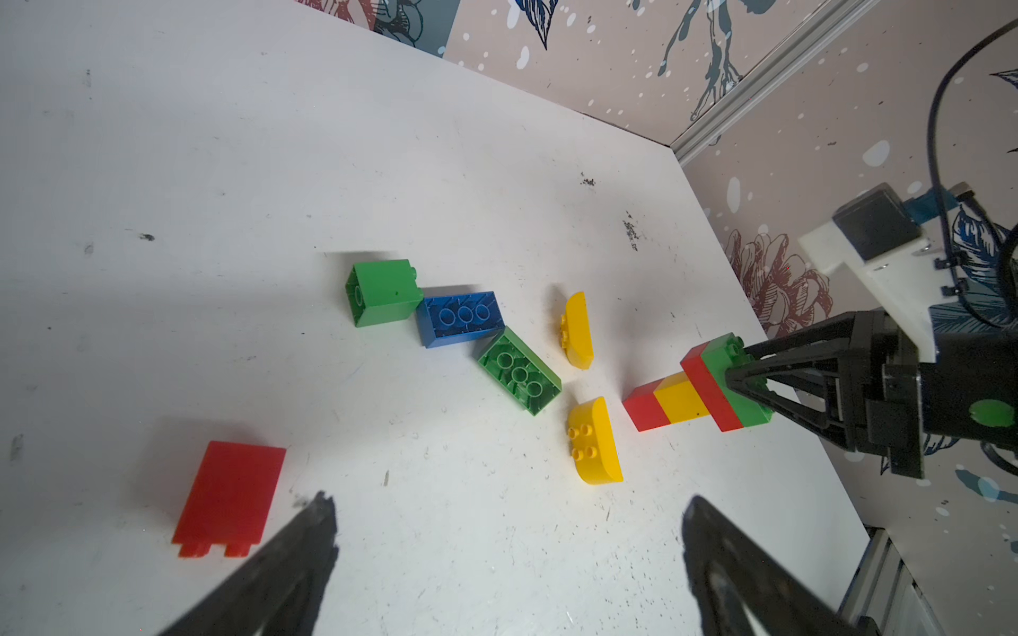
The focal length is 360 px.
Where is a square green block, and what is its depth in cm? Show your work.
Pixel: (383, 292)
Endpoints: (348, 297), (417, 285)
Apparent span = √((417 - 348)² + (297 - 285)²) = 70 px
Real span ≈ 4.8 cm
Distance from the camera = focal length · real span / apparent span = 360 · 4.8 / 70 = 24.7 cm
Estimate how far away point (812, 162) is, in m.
0.611
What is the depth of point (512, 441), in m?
0.279
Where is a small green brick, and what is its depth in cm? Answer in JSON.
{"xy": [722, 354], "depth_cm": 28.6}
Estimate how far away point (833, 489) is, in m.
0.536
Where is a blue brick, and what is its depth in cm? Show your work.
Pixel: (454, 319)
Endpoints: (417, 324), (499, 310)
Apparent span = √((499 - 417)² + (324 - 310)²) = 83 px
Real span ≈ 6.8 cm
Distance from the camera = focal length · real span / apparent span = 360 · 6.8 / 83 = 29.5 cm
